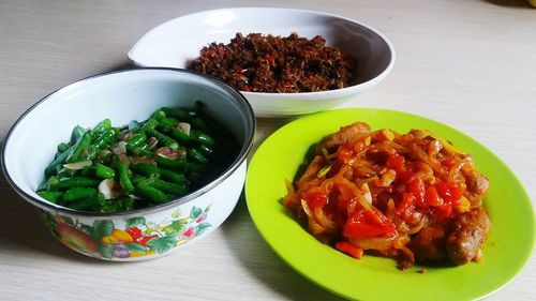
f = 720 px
Which of the two, the red tomato piece at (368, 225) or the braised meat at (276, 63), is further from the camera?
[1] the braised meat
[2] the red tomato piece
Answer: [1] the braised meat
Please report the distance between the lens and the food on plate at (392, 197).
[1] 67.3 in
[2] 11.2 in
[3] 20.4 in
[4] 37.0 in
Answer: [3] 20.4 in
For this image, determine the depth of the white oval serving bowl at (273, 23).
[1] 28.3 in
[2] 54.6 in
Answer: [1] 28.3 in
Looking at this photo, what's the depth of the green bean stir fry at (137, 162)?
[1] 4.5 in
[2] 9.7 in
[3] 44.2 in
[4] 20.7 in
Answer: [4] 20.7 in
depth from camera for the point at (287, 197)
[1] 35.8 in
[2] 20.8 in
Answer: [2] 20.8 in
